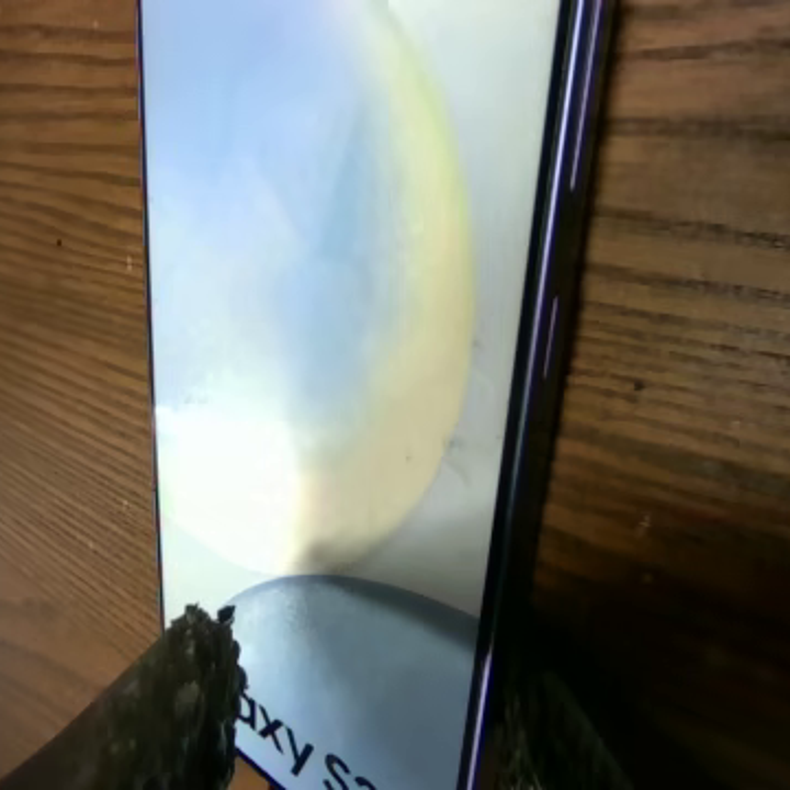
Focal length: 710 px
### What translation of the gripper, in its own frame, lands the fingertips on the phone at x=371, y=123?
Left: 0.1 centimeters, then up: 6.5 centimeters, then forward: 2.4 centimeters.

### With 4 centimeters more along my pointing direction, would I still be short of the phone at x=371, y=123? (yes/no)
No.

